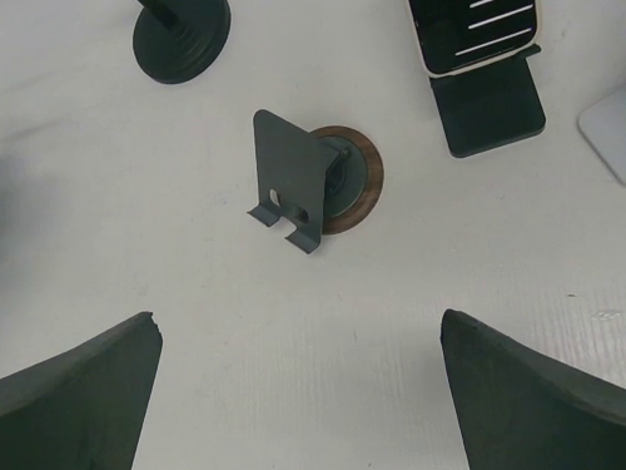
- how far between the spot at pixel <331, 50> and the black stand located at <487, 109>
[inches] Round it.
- Roughly 6 inches
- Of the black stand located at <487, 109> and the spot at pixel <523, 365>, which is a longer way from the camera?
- The black stand located at <487, 109>
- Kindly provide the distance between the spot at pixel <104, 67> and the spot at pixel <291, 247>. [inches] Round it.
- Roughly 13 inches
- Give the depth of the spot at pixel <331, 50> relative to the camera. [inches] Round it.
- Roughly 18 inches
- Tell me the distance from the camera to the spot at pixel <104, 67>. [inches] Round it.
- Roughly 22 inches
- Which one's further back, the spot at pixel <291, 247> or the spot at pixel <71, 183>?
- The spot at pixel <71, 183>
